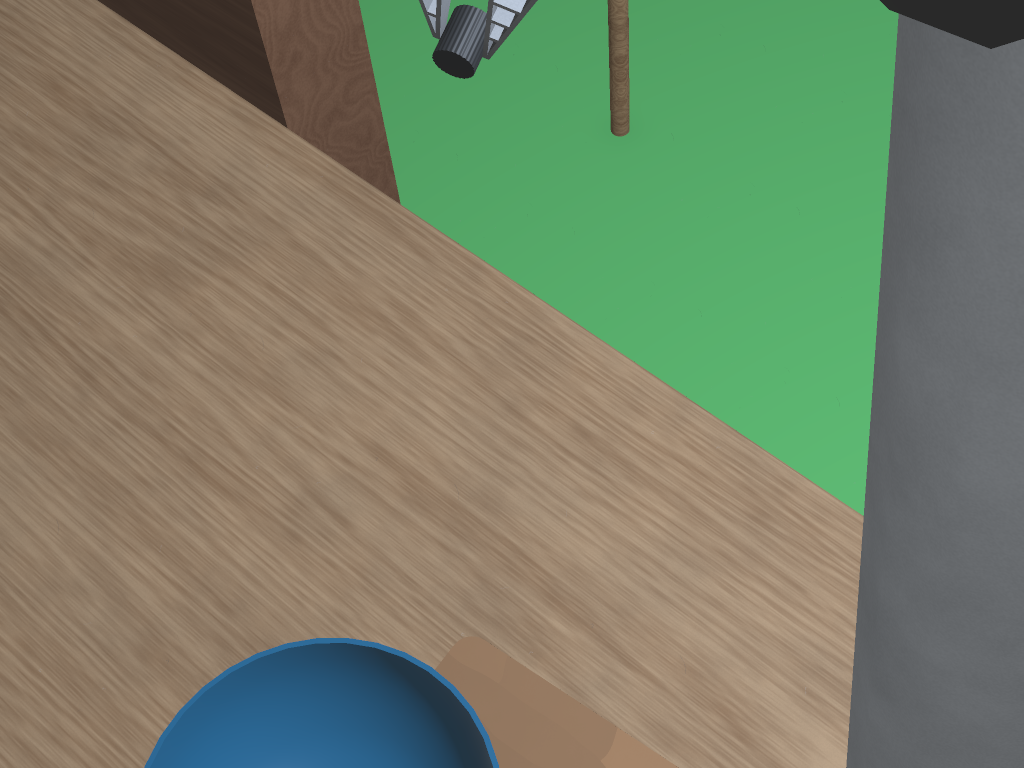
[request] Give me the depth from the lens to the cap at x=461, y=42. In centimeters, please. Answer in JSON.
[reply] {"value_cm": 65.5}
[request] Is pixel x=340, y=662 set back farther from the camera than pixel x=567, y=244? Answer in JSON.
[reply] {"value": false}
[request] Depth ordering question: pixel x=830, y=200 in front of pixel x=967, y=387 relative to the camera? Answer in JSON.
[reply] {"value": false}
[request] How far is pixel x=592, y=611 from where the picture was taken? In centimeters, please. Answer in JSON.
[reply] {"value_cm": 89.3}
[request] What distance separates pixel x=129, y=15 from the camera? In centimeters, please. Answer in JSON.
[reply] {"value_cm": 150.4}
